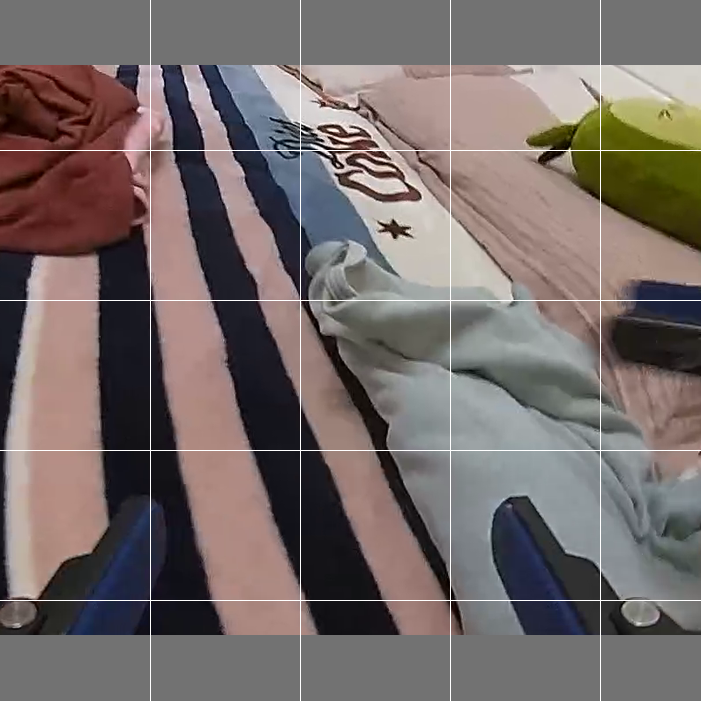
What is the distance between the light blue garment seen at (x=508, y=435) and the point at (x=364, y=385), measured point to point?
8 cm

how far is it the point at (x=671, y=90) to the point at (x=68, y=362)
92 cm

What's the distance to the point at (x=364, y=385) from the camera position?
27 cm

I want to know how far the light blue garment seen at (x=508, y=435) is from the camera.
23 cm

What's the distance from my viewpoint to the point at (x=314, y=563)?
20 cm

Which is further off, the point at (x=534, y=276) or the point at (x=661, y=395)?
the point at (x=534, y=276)

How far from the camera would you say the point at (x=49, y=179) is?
29 cm

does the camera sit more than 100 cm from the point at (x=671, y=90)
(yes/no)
no

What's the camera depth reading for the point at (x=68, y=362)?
23 cm

